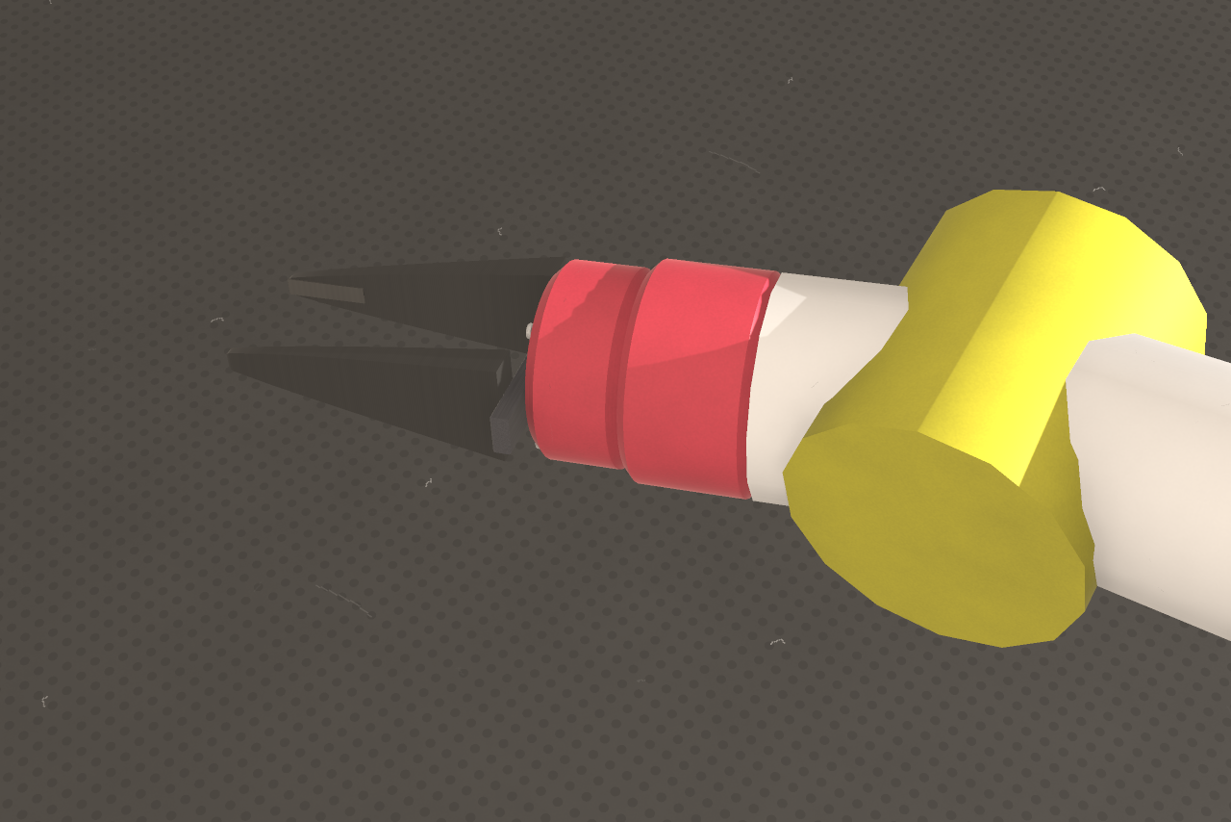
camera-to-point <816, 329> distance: 20 inches
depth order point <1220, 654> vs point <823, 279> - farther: Point <1220, 654>
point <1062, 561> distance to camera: 19 inches
